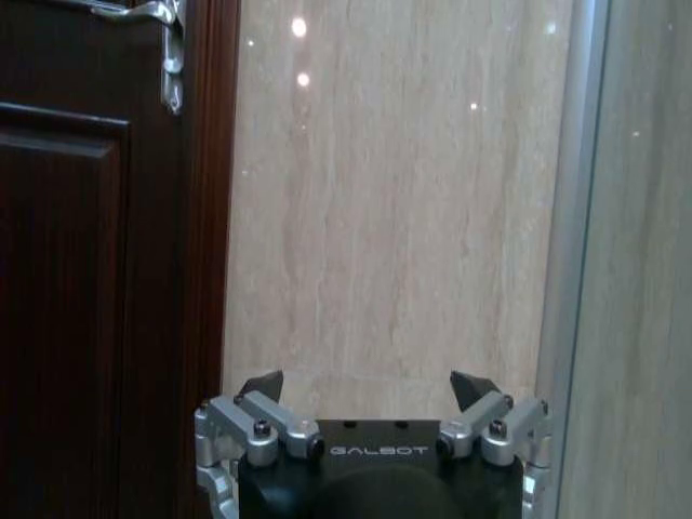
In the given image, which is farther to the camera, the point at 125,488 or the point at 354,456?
the point at 125,488

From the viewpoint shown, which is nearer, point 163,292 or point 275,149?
point 275,149

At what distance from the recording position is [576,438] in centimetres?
57.1

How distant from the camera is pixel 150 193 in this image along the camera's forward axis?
59.0 centimetres

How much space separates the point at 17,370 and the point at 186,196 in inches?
15.86

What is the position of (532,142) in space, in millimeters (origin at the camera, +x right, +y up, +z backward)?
(293, 149, -561)

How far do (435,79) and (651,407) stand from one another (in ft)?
1.806

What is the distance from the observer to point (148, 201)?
0.590 meters

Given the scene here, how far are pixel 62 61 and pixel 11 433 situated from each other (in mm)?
481

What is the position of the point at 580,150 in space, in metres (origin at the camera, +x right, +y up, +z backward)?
(0.354, 0.133, -0.537)

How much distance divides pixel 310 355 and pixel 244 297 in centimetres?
12.0

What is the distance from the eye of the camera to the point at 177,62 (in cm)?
56.6

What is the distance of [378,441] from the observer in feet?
0.443

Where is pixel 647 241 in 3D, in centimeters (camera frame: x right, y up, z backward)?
(48.3, 2.9, -56.5)

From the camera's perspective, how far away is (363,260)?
0.545 m

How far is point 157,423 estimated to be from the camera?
0.620m

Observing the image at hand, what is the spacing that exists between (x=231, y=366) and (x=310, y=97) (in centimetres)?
32.5

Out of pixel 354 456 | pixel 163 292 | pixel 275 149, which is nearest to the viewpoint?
pixel 354 456

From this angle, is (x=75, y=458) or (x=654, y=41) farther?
(x=75, y=458)

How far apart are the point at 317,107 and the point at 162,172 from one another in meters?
0.284

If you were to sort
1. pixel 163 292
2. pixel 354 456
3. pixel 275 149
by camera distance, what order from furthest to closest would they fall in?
pixel 163 292 → pixel 275 149 → pixel 354 456

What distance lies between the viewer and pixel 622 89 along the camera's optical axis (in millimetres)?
524

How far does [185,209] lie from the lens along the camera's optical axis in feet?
1.628
